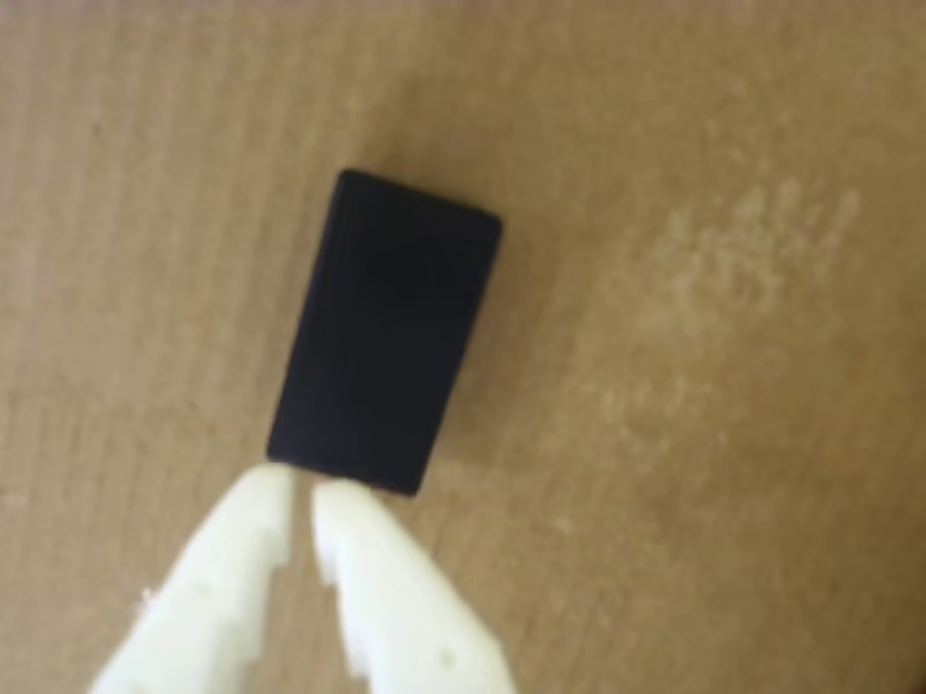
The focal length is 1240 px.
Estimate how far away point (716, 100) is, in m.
0.167
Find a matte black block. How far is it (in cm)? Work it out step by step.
Pixel: (402, 263)
Edge pixels: (336, 474), (423, 194)
Size in the image = sqrt((423 - 336)^2 + (474 - 194)^2) = 293 px
Actual size: about 3.7 cm
Depth = focal length * actual size / size in the image = 1240 * 3.7 / 293 = 15.7 cm
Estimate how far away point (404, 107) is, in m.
0.165
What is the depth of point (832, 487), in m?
0.189
